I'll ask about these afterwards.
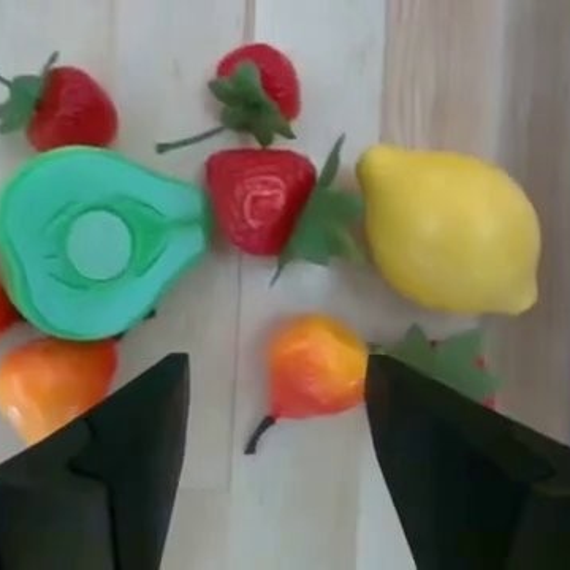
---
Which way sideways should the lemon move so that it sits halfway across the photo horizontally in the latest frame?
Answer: Left.
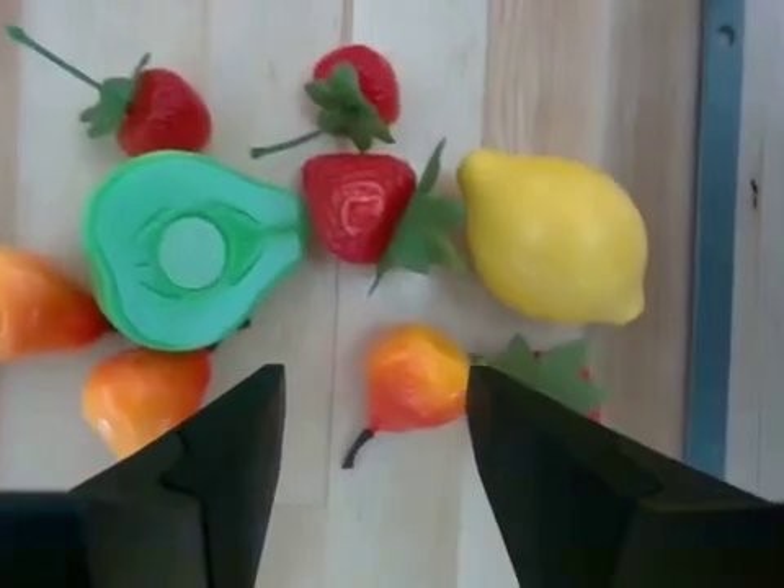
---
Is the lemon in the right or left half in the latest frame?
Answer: Right.
